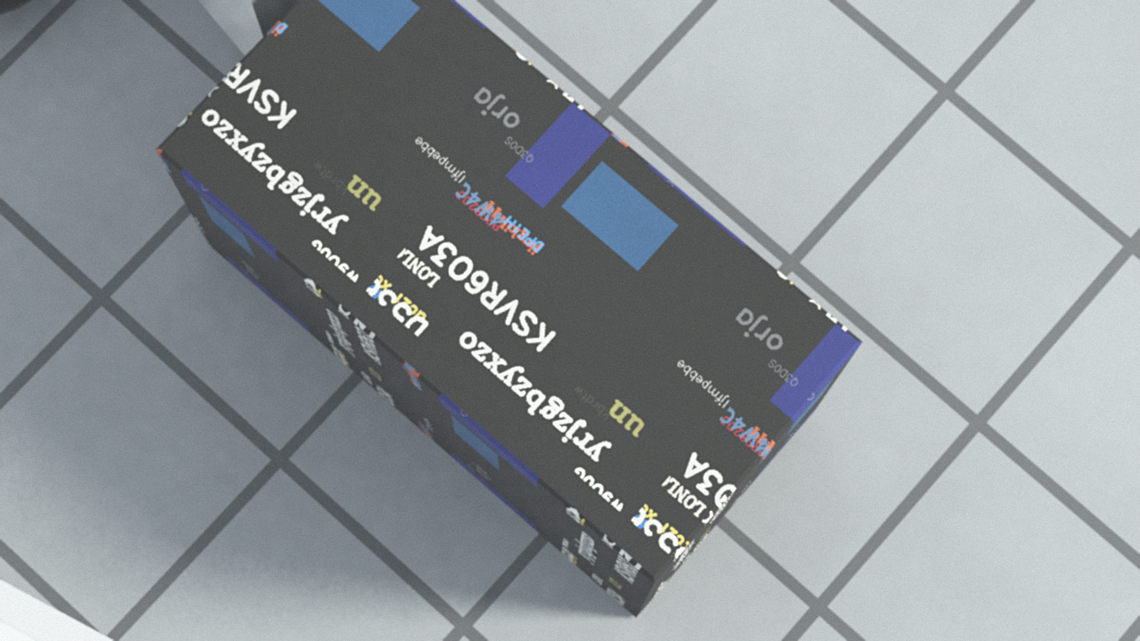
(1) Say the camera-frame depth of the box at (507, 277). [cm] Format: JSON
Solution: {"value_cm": 43.5}
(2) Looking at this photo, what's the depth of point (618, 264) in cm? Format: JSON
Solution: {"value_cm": 43.6}
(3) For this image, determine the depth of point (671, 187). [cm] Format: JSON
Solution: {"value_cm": 44.0}
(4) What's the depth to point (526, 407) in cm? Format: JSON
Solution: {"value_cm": 43.0}
